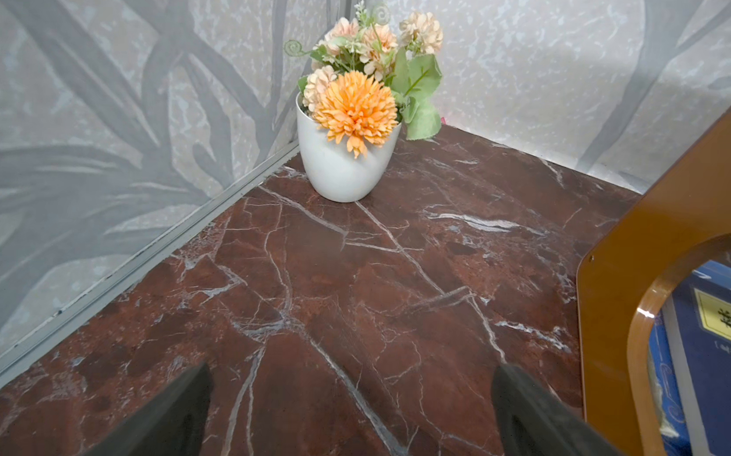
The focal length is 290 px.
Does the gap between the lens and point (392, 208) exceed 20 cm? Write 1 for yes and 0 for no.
1

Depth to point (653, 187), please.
approx. 22.7 cm

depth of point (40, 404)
approx. 15.5 cm

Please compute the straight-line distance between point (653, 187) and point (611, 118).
approx. 23.9 cm

